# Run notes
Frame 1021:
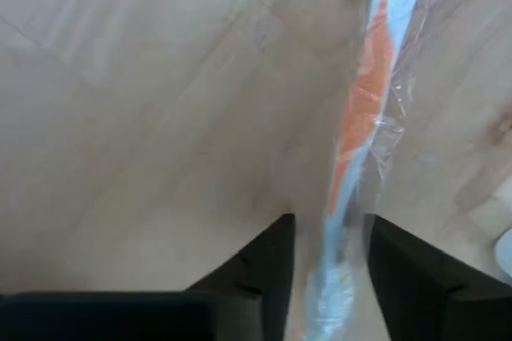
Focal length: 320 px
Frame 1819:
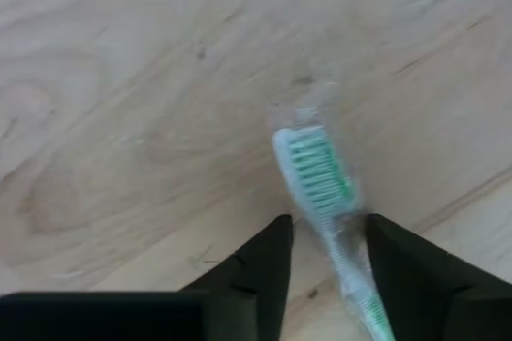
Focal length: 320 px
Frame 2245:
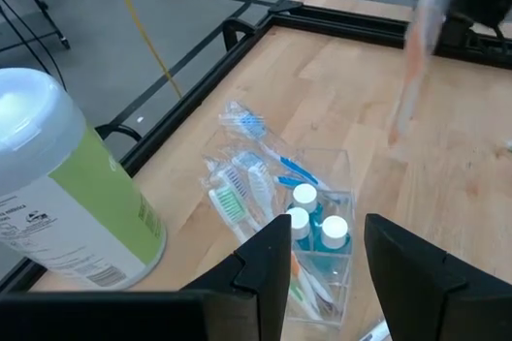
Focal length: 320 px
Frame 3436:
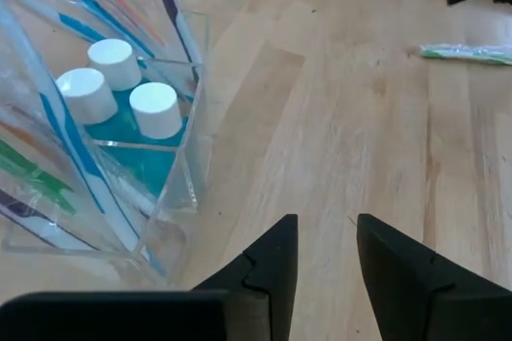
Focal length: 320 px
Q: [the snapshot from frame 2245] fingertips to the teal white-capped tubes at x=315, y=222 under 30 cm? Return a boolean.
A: True
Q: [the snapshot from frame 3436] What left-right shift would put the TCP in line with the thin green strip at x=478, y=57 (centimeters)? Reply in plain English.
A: Best guess: 21.1 cm to the right.
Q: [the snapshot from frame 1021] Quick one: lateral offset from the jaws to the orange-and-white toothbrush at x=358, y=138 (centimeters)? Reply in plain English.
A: 0.8 cm to the right to line up with the orange-and-white toothbrush at x=358, y=138.
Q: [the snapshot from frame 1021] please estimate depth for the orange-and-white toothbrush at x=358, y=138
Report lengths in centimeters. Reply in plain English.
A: I'd say 9.6 cm.
